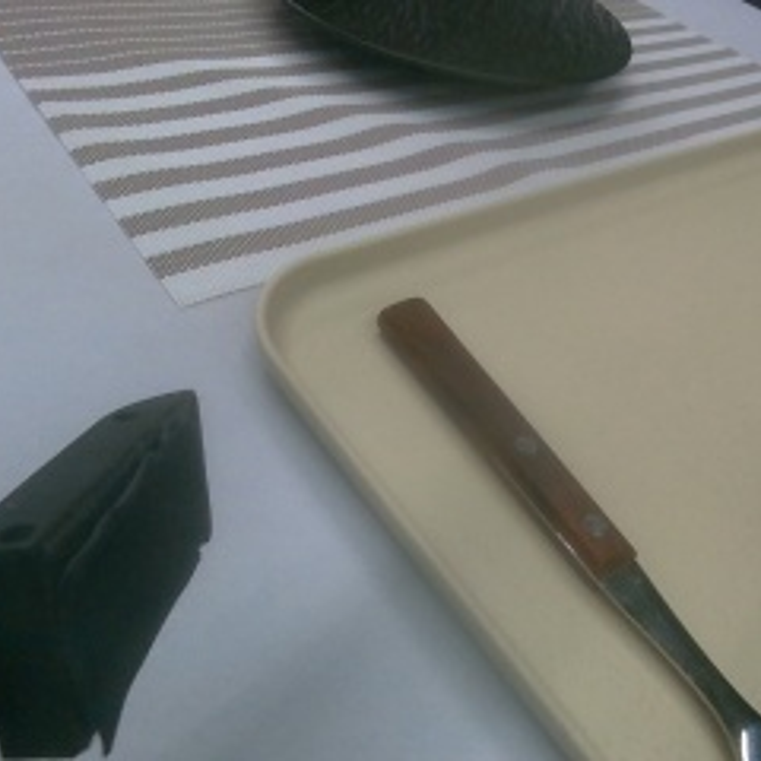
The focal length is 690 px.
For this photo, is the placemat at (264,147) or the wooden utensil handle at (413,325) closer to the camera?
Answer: In the comparison between the placemat at (264,147) and the wooden utensil handle at (413,325), the closer to the camera is the wooden utensil handle.
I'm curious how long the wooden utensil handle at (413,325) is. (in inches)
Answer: The length of the wooden utensil handle at (413,325) is about 4 inches.
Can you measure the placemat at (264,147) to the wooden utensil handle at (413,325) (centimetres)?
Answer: The estimated distance from the wooden utensil handle at (413,325) to the placemat at (264,147) is 12 centimetres.
